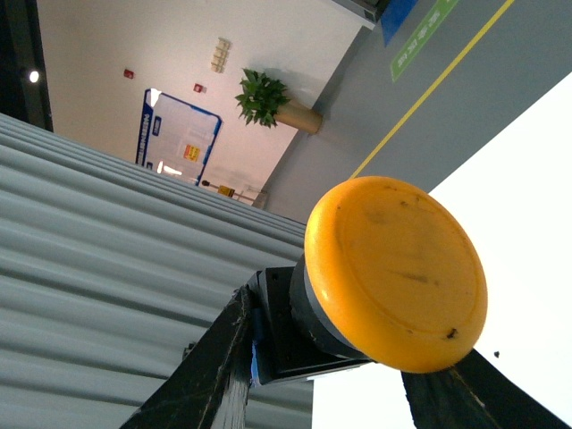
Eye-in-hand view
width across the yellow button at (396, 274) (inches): 1.5
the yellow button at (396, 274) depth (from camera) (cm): 6.2
